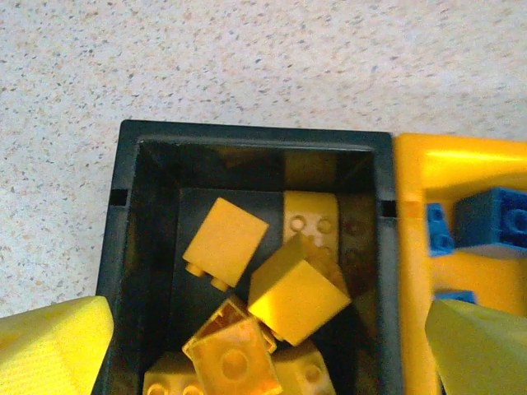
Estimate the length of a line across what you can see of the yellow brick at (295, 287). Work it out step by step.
Actual size: about 4.5 cm
Edges: (268, 259), (328, 321)
Size in pixels = sqrt((328 - 268)^2 + (321 - 259)^2) = 86 px
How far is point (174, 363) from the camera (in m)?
0.166
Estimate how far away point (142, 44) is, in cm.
23.6
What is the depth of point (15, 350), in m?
0.062
